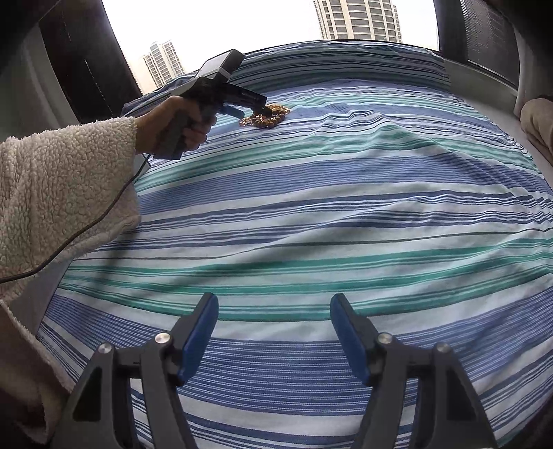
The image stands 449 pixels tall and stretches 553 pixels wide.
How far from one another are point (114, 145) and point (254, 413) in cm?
31.1

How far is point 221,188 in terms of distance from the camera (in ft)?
0.837

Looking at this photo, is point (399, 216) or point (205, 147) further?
point (205, 147)

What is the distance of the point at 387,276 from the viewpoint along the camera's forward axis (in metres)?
0.141

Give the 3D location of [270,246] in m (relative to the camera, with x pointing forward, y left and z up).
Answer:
(0.178, 0.003, -0.007)

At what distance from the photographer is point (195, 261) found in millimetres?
195

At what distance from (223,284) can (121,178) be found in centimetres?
19.7

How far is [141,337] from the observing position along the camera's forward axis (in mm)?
156

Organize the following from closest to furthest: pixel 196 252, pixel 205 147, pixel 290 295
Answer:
1. pixel 290 295
2. pixel 196 252
3. pixel 205 147

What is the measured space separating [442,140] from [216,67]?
0.365m

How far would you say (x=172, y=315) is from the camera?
0.164 m

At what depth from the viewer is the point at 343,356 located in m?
0.117

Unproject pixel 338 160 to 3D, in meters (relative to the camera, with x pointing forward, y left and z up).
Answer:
(0.235, -0.077, 0.093)

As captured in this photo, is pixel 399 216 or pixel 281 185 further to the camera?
pixel 281 185

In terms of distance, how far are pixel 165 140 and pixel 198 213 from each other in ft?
0.428

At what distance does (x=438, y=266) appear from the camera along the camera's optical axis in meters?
0.131

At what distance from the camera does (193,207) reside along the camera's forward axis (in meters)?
0.247
